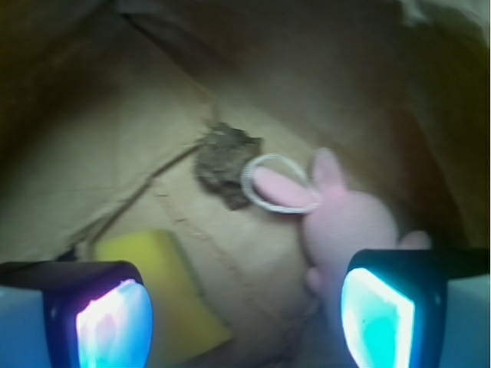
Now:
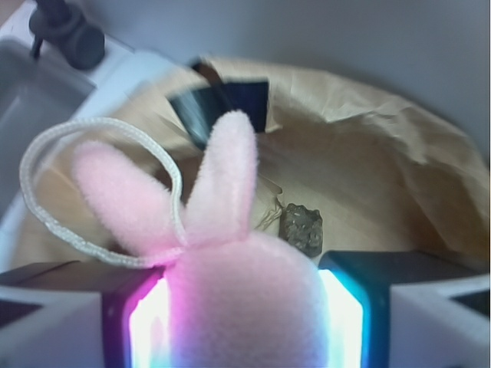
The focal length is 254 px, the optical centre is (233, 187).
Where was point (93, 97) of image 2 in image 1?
out of view
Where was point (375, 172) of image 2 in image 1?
[358, 83]
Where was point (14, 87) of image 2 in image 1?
out of view
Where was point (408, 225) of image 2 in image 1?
[406, 185]
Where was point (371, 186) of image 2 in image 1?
[354, 113]
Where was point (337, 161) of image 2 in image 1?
[301, 65]
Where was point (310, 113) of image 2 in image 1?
out of view
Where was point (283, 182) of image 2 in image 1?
[225, 98]
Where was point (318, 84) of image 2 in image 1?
out of view
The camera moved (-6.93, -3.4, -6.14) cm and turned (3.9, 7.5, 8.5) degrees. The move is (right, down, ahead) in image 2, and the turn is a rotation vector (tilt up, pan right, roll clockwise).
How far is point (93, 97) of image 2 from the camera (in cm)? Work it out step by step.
Same point in image 1: out of view, so can't triangulate
Depth ≈ 21.4 cm
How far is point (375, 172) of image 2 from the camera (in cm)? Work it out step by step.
Same point in image 1: (358, 83)
Lens distortion: small
Corrected for the turn = (358, 83) rotated by (-3.9, -7.5, -8.5) degrees = (303, 94)
Shift in y = 94 − 172 = -78 px
Pixels from centre = 94 − 187 = -93 px
Depth = (focal length × move down − pixels from centre × move ahead) ÷ shift = (254 × (-3.4) − (-93) × (-6.14)) ÷ (-78) = (-863.6 − 571.02) ÷ (-78) = -1434.62 ÷ (-78) = 18.4 cm
